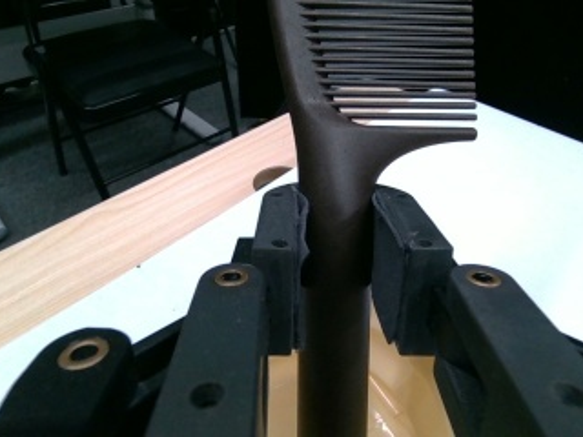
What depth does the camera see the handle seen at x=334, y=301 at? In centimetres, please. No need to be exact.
10
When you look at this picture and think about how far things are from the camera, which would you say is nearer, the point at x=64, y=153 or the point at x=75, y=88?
point at x=75, y=88
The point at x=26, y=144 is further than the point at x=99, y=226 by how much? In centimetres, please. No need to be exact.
122
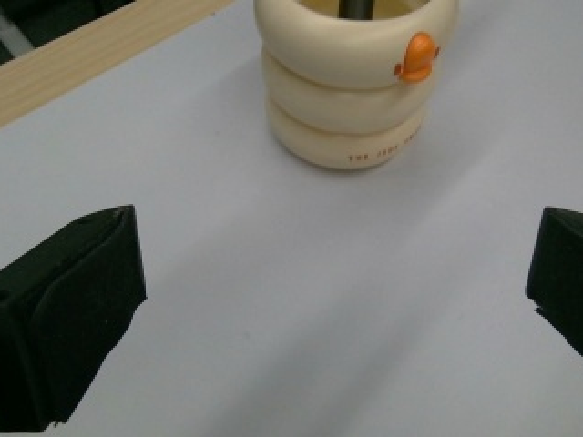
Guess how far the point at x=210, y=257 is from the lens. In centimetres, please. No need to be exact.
23
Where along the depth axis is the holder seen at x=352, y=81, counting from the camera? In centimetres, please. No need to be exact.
18
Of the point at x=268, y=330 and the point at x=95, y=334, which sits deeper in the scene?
point at x=268, y=330
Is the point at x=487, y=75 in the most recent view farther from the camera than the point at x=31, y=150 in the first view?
No.
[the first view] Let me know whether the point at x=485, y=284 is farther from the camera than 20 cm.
No.
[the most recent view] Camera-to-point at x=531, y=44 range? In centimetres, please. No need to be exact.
31
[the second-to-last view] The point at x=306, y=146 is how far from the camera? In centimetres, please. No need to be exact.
10
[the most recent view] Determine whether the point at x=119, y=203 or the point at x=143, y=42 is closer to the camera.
point at x=119, y=203
